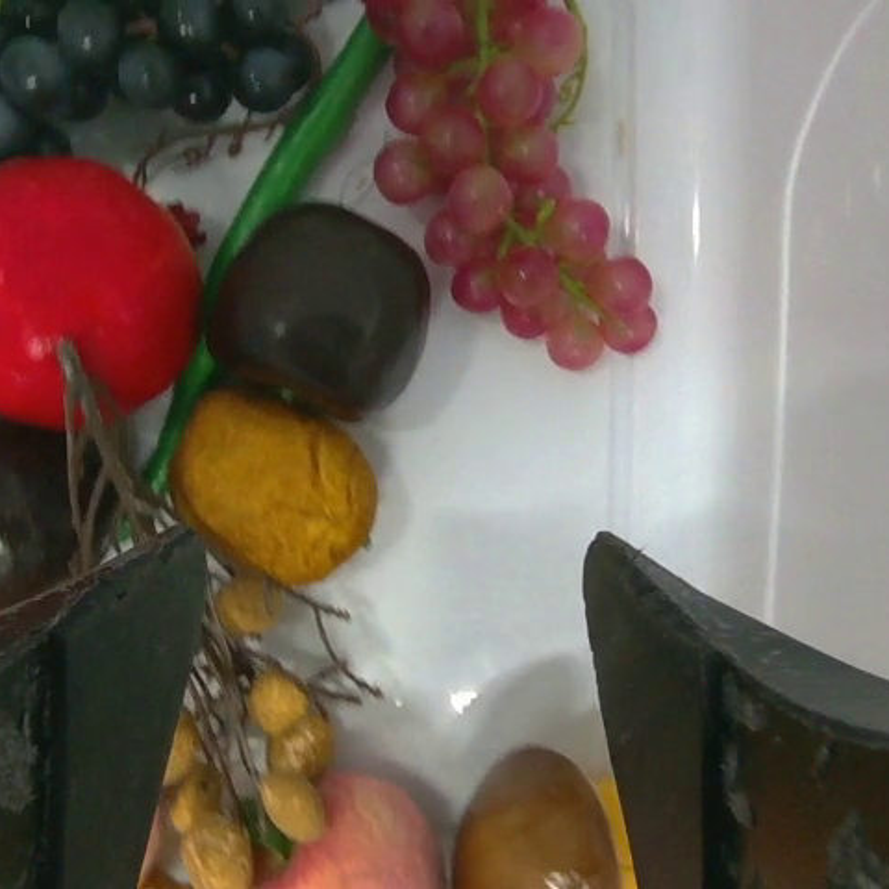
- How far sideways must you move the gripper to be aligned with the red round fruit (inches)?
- 3.5 inches left
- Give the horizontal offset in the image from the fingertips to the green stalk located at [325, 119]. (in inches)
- 1.0 inches left
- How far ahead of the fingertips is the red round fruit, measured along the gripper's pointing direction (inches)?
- 3.2 inches
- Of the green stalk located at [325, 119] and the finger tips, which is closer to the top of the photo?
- the green stalk located at [325, 119]
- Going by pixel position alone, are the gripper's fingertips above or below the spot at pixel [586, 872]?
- above
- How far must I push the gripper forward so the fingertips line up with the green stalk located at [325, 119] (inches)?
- 6.0 inches
